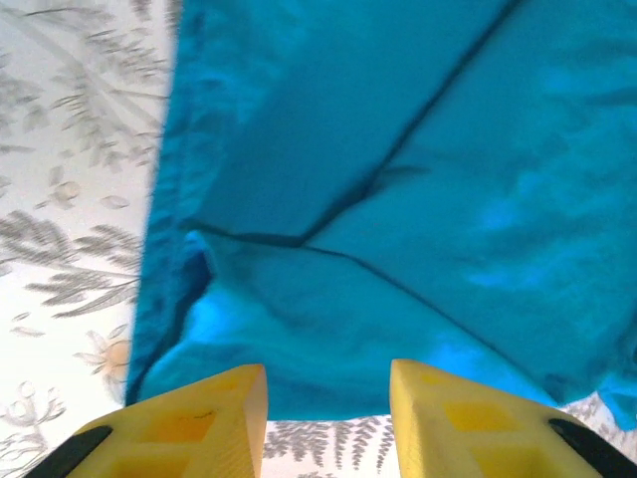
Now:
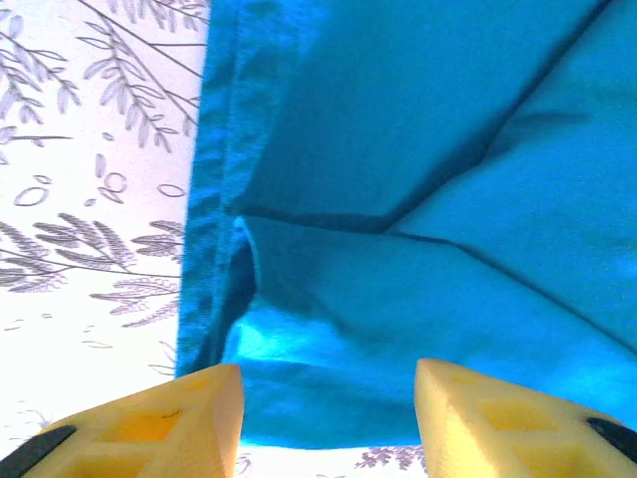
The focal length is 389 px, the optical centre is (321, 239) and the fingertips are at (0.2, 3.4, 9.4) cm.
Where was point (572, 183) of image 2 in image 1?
[428, 216]
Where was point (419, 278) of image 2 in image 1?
[327, 280]
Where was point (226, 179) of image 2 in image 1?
[179, 204]
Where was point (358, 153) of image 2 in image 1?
[278, 189]
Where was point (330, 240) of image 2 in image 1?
[262, 251]
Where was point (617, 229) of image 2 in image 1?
[461, 249]
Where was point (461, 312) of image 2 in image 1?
[357, 307]
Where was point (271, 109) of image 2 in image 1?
[215, 154]
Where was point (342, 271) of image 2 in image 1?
[271, 274]
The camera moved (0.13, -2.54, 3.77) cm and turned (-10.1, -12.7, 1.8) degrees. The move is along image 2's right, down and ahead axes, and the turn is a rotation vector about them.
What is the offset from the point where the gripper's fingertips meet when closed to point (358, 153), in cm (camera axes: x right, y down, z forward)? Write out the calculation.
Same point in image 1: (278, 189)
Lens distortion: small
With the camera's turn undone = (278, 189) rotated by (10.1, 12.7, -1.8) degrees = (362, 117)
Shift in y = 117 − 153 = -36 px
Pixels from centre = 117 − 239 = -122 px
Depth = (focal length × move down − pixels from centre × move ahead) / shift = (389 × (-2.54) − (-122) × 3.77) / (-36) = (-988.06 − (-459.94)) / (-36) = -528.12 / (-36) = 14.7 cm
Right of the camera = (x − centre x) × depth / focal length = (358 − 321) × 14.7 / 389 = 1.4 cm
Down from the camera = (y − centre y) × depth / focal length = (153 − 239) × 14.7 / 389 = -3.2 cm
Offset = (right, down, depth) − fingertips = (1.4, -3.2, 14.7) − (0.2, 3.4, 9.4) = (1.2, -6.6, 5.3) cm
Between the fingers? no
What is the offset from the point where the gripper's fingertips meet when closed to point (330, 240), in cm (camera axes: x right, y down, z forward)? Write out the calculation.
Same point in image 1: (262, 251)
Lens distortion: small
With the camera's turn undone = (262, 251) rotated by (10.1, 12.7, -1.8) degrees = (348, 182)
Shift in y = 182 − 240 = -58 px
Pixels from centre = 182 − 239 = -57 px
Depth = (focal length × move down − pixels from centre × move ahead) / shift = (389 × (-2.54) − (-57) × 3.77) / (-58) = (-988.06 − (-214.89)) / (-58) = -773.17 / (-58) = 13.3 cm
Right of the camera = (x − centre x) × depth / focal length = (330 − 321) × 13.3 / 389 = 0.3 cm
Down from the camera = (y − centre y) × depth / focal length = (240 − 239) × 13.3 / 389 = 0.0 cm
Offset = (right, down, depth) − fingertips = (0.3, 0.0, 13.3) − (0.2, 3.4, 9.4) = (0.1, -3.4, 3.9) cm
Between the fingers? no
